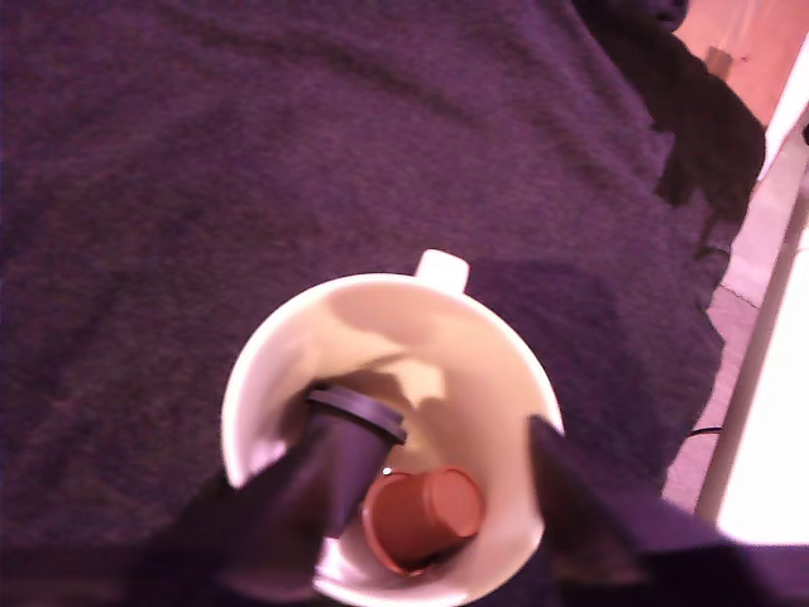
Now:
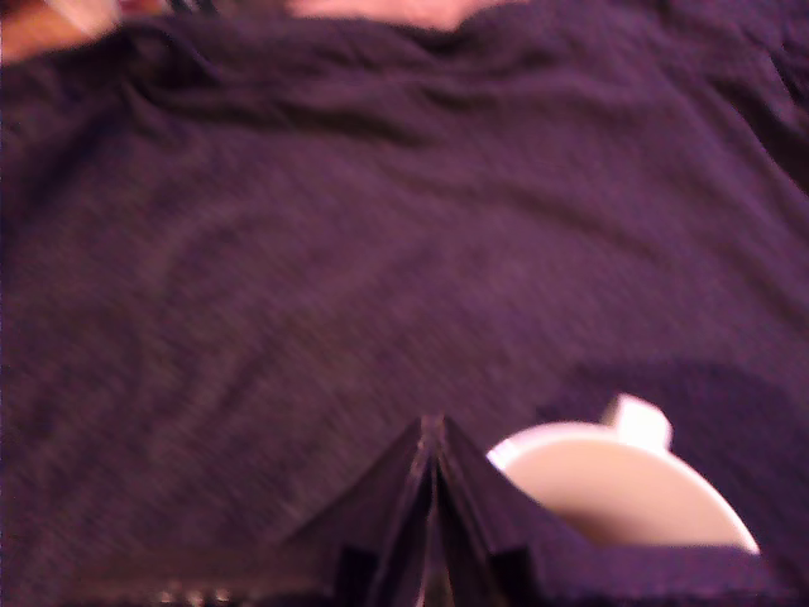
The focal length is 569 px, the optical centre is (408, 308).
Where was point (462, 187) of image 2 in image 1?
[265, 41]
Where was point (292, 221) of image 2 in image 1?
[48, 73]
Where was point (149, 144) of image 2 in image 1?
out of view
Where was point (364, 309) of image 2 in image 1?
[145, 175]
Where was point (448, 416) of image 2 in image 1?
[250, 290]
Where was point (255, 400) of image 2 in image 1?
[1, 283]
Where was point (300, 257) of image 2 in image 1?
[59, 115]
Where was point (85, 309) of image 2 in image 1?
out of view
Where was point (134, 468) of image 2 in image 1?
out of view
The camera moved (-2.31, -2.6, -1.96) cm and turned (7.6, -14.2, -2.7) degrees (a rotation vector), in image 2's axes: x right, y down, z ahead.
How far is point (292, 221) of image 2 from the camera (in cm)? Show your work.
Same point in image 1: (48, 73)
Lens distortion: small
Corrected for the turn = (48, 73) rotated by (-7.6, 14.2, 2.7) degrees = (240, 166)
Parallax in y = 166 - 221 = -55 px
Pixels from centre = 166 - 308 = -142 px
Depth = (focal length × move down - pixels from centre × move ahead) / parallax = (569 × (-2.6) - (-142) × (-1.96)) / (-55) = (-1479.4 - 278.32) / (-55) = -1757.72 / (-55) = 32.0 cm
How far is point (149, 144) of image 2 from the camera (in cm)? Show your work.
Same point in image 1: out of view, so can't triangulate
Estimated depth ≈ 35.1 cm
